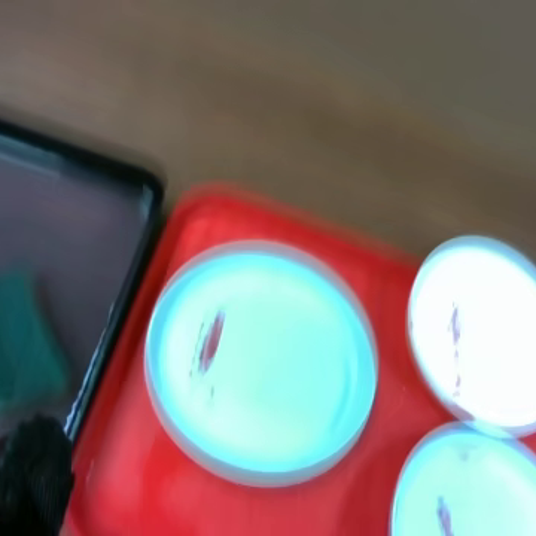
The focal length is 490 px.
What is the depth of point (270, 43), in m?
0.579
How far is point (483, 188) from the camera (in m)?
0.602
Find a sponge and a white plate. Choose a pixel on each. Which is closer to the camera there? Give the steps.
Sponge: pixel (17, 362), depth ≈ 29.6 cm
White plate: pixel (261, 347), depth ≈ 38.8 cm
Depths: 29.6 < 38.8
Answer: sponge
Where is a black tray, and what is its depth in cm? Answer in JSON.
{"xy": [6, 168], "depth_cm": 37.8}
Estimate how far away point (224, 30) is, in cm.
56.1
